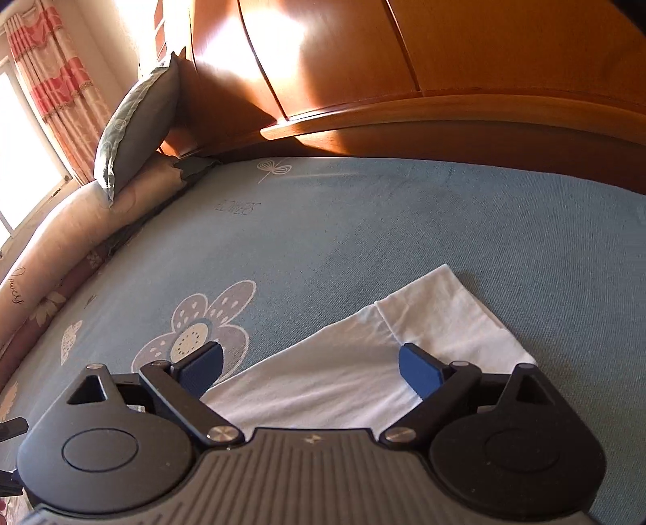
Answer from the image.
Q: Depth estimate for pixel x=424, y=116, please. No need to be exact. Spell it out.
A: twenty-five centimetres
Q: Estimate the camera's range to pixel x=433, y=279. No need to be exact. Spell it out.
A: sixteen centimetres
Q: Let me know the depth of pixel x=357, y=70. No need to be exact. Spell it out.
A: twenty-eight centimetres
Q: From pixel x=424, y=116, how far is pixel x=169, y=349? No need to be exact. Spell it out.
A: thirty-three centimetres
